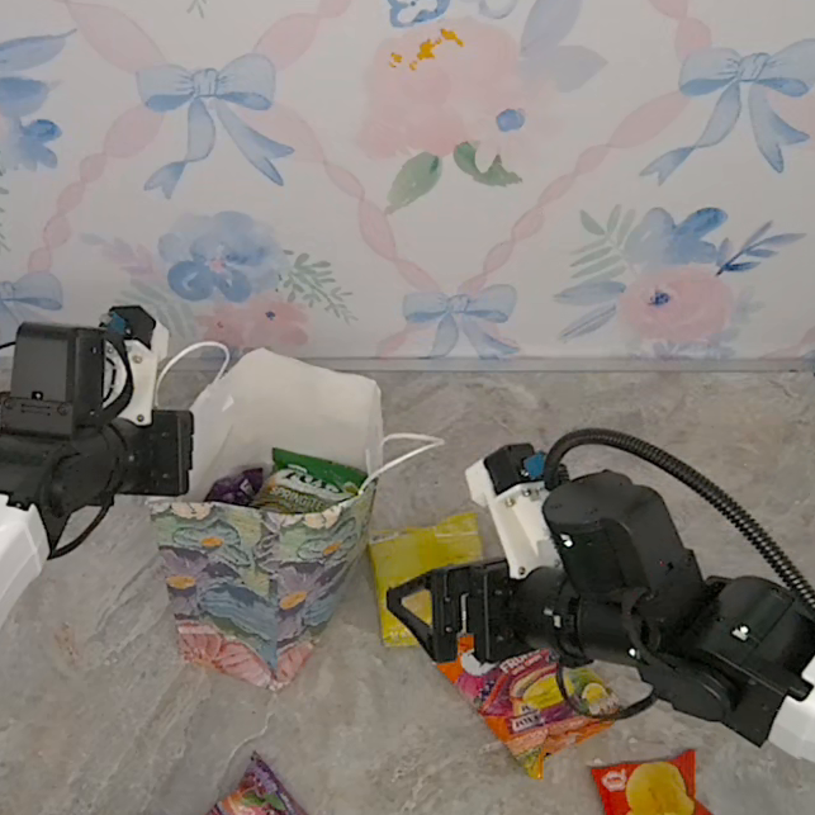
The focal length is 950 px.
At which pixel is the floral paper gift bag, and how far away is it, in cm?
(252, 593), 84.6 cm
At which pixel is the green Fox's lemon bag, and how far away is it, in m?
(295, 478), 0.962 m
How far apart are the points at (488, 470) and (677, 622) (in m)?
0.17
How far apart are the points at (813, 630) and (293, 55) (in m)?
0.73
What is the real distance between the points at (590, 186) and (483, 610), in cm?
62.3
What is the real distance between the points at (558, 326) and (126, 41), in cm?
62.0
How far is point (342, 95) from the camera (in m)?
0.98
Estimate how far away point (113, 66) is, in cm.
96.0
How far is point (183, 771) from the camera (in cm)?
89.8
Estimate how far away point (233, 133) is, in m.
1.03
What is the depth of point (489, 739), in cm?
91.3
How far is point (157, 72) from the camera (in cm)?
97.0
